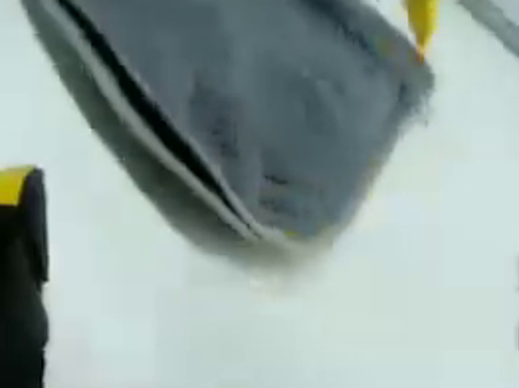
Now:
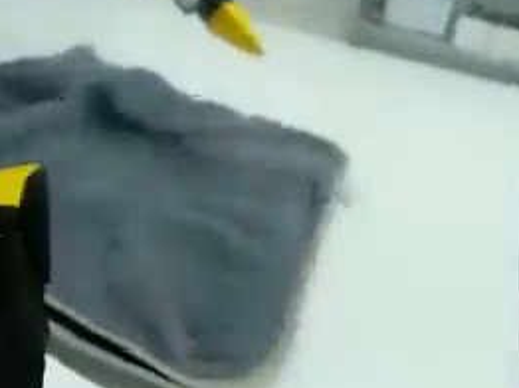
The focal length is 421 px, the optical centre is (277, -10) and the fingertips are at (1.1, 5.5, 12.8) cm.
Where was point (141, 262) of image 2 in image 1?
[238, 83]
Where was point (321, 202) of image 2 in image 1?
[405, 106]
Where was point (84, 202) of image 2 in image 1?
[198, 4]
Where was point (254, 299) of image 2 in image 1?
[330, 166]
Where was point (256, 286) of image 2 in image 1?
[334, 153]
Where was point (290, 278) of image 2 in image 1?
[363, 160]
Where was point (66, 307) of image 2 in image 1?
[150, 98]
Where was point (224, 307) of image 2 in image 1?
[302, 163]
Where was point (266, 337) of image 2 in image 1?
[328, 210]
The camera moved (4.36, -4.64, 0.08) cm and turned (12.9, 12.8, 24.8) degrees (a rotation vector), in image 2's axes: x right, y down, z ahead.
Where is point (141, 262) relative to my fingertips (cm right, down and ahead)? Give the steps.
Same point in image 1: (238, 83)
Lens distortion: too large to triangulate
Depth by eye ≈ 19.5 cm
Right of the camera ≈ -7.8 cm
Down from the camera ≈ 15.6 cm
Offset = (right, down, depth) - fingertips = (-7.8, 15.6, 19.5) - (1.1, 5.5, 12.8) = (-8.9, 10.1, 6.7) cm
Between the fingers? no
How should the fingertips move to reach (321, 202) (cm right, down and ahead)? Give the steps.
Same point in image 1: (405, 106)
Lens distortion: too large to triangulate
Depth by eye ≈ 30.3 cm
Right of the camera ≈ 3.5 cm
Down from the camera ≈ 16.9 cm
Offset = (right, down, depth) - fingertips = (3.5, 16.9, 30.3) - (1.1, 5.5, 12.8) = (2.4, 11.4, 17.5) cm
Between the fingers? no
